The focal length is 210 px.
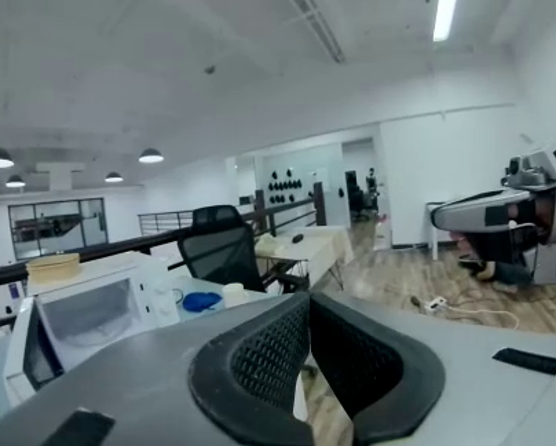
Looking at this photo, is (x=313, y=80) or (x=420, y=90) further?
(x=313, y=80)

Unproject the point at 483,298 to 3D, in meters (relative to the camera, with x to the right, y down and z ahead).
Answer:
(1.850, 0.786, 1.370)

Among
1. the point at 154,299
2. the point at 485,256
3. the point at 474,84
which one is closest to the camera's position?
the point at 485,256

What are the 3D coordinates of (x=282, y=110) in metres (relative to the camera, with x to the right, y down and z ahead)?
(0.053, -2.042, 3.451)

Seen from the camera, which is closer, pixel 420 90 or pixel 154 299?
pixel 154 299

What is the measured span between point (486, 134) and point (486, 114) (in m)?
0.319

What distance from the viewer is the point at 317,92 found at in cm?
311.2

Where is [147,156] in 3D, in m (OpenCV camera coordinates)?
(-2.758, -1.306, 3.916)

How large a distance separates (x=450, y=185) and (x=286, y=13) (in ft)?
11.210

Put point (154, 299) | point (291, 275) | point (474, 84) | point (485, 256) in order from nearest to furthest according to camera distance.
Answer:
point (485, 256) → point (154, 299) → point (291, 275) → point (474, 84)

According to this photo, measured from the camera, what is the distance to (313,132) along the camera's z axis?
330.2 centimetres

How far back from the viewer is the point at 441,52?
6.645ft

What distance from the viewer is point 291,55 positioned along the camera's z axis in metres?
2.766

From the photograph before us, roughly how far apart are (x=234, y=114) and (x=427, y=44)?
3833 mm

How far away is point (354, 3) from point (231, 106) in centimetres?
298.3

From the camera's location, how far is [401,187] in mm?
2907

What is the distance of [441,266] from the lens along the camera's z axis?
7.143 ft

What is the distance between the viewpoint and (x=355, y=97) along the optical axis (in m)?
2.856

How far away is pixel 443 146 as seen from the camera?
244.2 cm

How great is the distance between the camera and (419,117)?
2.531 m

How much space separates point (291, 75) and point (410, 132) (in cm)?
239.4

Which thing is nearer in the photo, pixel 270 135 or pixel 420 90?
pixel 420 90

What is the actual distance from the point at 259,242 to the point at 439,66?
3730mm
